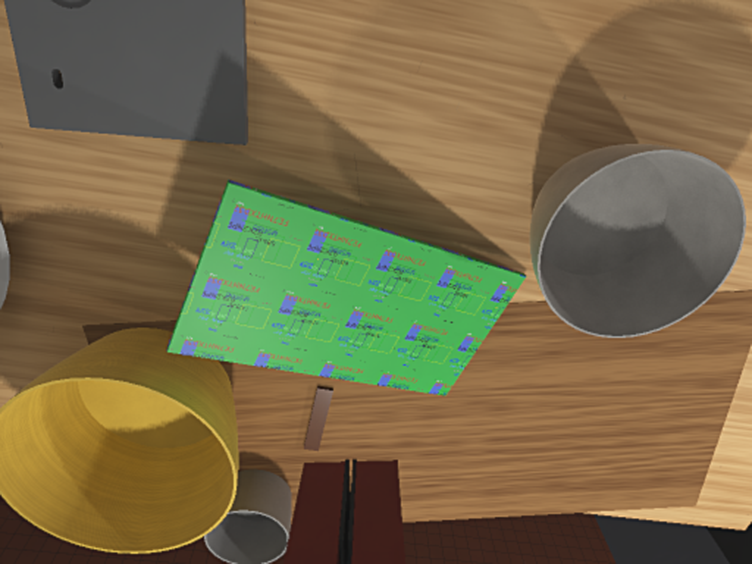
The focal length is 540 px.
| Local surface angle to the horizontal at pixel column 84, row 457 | 75 deg |
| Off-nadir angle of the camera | 28 deg |
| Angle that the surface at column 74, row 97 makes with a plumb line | 90 deg |
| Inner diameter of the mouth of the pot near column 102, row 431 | 0.184 meters |
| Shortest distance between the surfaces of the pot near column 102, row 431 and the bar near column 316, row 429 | 0.072 meters |
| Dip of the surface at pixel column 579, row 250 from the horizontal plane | 0 deg |
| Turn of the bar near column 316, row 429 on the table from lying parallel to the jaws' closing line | 75 deg |
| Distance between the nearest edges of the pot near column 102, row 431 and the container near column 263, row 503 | 0.036 meters |
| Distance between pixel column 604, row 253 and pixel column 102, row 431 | 0.489 meters |
